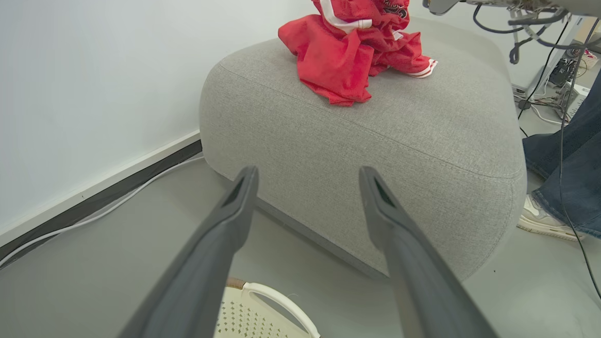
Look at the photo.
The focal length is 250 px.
Out of the grey seat at (383, 153) and the surface at (268, 227), closest to the camera is the grey seat at (383, 153).
The depth of the surface at (62, 264) is forty centimetres.
The 3D distance between the grey seat at (383, 153) and the red clothing at (341, 60) comes to thirteen centimetres.
The depth of the red clothing at (341, 60) is thirty-one centimetres.
The surface at (171, 293) is at a depth of six centimetres.
The camera is separated from the surface at (261, 39) by sixty-eight centimetres.
The z-distance from the camera to the surface at (86, 132) is forty-two centimetres.
Relative to the camera, the surface at (542, 317) sits at a depth of forty-six centimetres.
